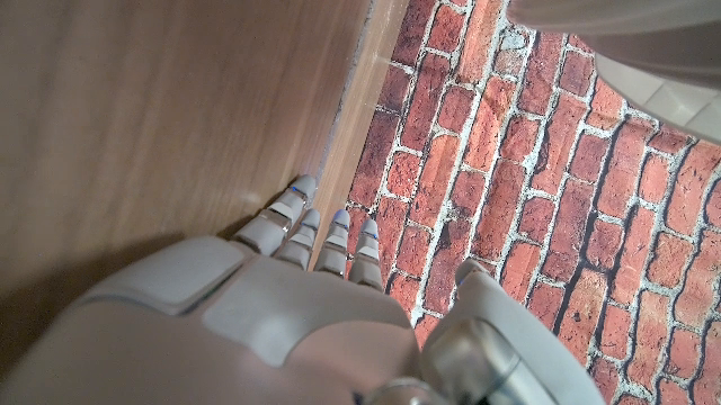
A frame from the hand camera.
**Question:** The point at (598, 343): more than 300 millimetres from the lens or not?
**Answer:** Yes

**Question:** Pick the farther one: the point at (127, 191) or the point at (395, 96).
**Answer:** point at (395, 96)

**Question:** Camera distance of the point at (126, 190), in millimeters? Digits only.
**Answer:** 68

